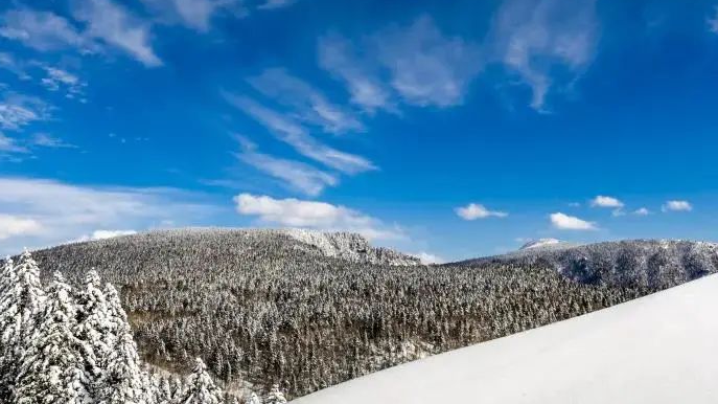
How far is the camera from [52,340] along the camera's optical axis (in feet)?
76.9

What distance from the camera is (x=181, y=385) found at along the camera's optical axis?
55724 mm

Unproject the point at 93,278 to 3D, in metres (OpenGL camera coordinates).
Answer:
(-12.73, -3.57, -25.77)

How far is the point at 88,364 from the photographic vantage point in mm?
24940

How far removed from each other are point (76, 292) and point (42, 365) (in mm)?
3663

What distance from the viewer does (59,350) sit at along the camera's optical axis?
2343cm

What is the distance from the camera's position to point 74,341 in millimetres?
24213

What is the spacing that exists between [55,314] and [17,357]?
3.02 meters

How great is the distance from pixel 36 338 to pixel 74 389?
2.78 metres

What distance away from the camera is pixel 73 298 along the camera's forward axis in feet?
83.1

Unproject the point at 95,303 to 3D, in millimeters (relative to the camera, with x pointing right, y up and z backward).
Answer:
(-12595, -4712, -25778)

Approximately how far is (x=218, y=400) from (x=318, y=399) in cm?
3745

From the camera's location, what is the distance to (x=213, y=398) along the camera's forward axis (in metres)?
45.2

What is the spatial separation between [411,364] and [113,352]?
18621 millimetres

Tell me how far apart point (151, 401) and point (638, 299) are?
28.5 meters

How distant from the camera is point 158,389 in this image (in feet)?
184

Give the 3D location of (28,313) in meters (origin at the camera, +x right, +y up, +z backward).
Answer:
(-16.12, -5.31, -26.47)

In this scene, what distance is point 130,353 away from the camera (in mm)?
26759
